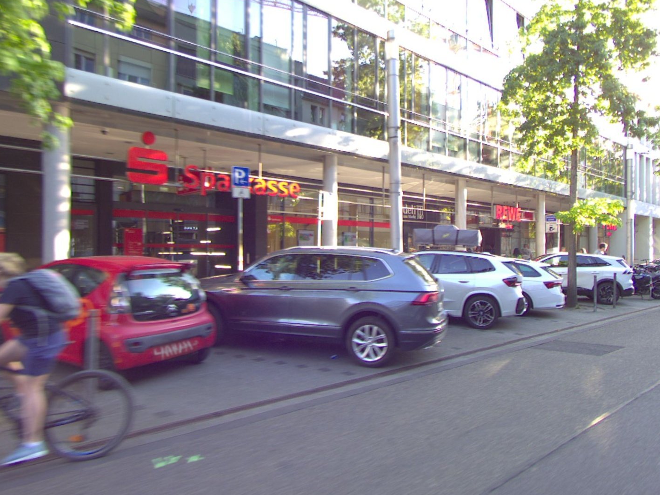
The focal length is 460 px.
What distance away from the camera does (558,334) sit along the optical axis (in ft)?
30.0

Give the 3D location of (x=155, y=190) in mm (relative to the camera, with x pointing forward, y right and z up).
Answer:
(14349, -5445, 1699)

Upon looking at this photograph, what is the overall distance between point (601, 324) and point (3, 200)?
13680 mm

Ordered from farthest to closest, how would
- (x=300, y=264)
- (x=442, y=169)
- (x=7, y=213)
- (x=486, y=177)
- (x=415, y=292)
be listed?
1. (x=486, y=177)
2. (x=442, y=169)
3. (x=7, y=213)
4. (x=300, y=264)
5. (x=415, y=292)

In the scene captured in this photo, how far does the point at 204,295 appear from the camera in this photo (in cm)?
644

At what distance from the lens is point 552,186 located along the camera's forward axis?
20.5m

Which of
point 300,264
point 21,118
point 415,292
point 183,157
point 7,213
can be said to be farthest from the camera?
point 183,157

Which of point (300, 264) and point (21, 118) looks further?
point (21, 118)

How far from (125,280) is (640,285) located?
17.7 m

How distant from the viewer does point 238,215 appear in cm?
1530

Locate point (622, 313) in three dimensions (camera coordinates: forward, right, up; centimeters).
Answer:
(1237, 783, -170)

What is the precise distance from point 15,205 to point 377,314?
348 inches

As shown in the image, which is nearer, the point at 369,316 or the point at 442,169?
the point at 369,316

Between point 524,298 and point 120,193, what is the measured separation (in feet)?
44.9

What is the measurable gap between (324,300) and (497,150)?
533 inches

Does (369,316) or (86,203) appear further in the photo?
(86,203)

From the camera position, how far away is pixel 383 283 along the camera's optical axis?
6.63 m

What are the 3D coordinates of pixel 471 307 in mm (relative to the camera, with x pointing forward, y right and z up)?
(9981, 3064, -1251)

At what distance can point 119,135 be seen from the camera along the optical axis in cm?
1033

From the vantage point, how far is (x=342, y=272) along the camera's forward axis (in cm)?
715

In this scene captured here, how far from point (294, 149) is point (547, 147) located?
8025mm

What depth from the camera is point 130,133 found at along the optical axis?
10.2m

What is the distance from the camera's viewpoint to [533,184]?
1944 centimetres
